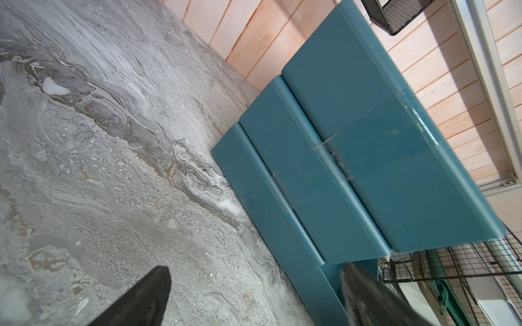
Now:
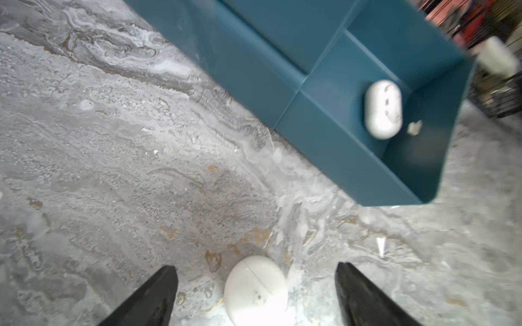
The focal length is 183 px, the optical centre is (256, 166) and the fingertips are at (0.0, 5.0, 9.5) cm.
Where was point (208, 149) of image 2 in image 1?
[244, 279]
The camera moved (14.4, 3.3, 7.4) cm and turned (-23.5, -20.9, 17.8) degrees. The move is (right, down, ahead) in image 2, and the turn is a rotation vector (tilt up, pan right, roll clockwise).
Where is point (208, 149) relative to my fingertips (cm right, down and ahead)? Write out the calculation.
Match in image 1: (244, 279)
Lens distortion: small
Corrected for the turn = (244, 279) rotated by (23.5, 20.9, -17.8) degrees = (331, 185)
Disparity in x = 331 − 208 = 123 px
Pixels from centre = 331 − 256 = 75 px
Depth = (focal length × move right − pixels from centre × move ahead) / disparity = (183 × 14.4 − 75 × 7.4) / 123 = (2635.2 − 555) / 123 = 2080.2 / 123 = 16.9 cm
Right of the camera = (x − centre x) × depth / focal length = (208 − 256) × 16.9 / 183 = -4.4 cm
Down from the camera = (y − centre y) × depth / focal length = (149 − 166) × 16.9 / 183 = -1.6 cm
Offset = (right, down, depth) − fingertips = (-4.4, -1.6, 16.9) − (0.0, 5.0, 9.5) = (-4.4, -6.6, 7.4) cm
Is that point where the fingertips would close? no
